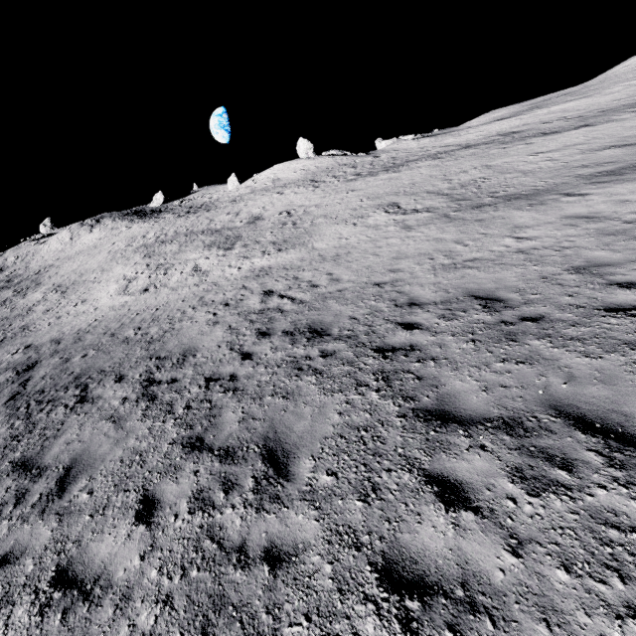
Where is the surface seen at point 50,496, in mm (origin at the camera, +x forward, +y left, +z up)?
(5414, 4560, -3037)

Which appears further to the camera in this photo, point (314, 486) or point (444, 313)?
point (444, 313)

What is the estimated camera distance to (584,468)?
334 centimetres

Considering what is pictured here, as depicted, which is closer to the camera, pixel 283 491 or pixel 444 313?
pixel 283 491

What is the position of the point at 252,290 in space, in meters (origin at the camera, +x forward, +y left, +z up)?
(13.70, 2.80, 1.18)

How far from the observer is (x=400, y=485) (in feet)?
12.3

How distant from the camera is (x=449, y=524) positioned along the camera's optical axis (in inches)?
127

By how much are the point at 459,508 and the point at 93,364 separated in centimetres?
1214

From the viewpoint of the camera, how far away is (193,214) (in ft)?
141

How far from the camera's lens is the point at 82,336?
15.0 meters

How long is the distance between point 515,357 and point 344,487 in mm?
3501

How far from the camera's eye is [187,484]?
476cm

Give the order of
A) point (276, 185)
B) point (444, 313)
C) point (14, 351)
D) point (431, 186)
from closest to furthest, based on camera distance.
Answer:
point (444, 313) < point (14, 351) < point (431, 186) < point (276, 185)

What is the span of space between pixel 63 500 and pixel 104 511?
1.12 metres

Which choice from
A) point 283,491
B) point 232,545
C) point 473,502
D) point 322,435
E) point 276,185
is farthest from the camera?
point 276,185

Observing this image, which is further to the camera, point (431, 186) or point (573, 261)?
point (431, 186)

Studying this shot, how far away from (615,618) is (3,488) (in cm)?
897

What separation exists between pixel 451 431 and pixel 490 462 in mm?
613

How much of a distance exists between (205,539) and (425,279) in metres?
8.14

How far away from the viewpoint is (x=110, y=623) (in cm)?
330

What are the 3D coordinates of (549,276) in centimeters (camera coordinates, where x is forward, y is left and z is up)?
(737, -535, 96)

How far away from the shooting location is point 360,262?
41.6ft

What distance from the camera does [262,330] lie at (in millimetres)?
9531
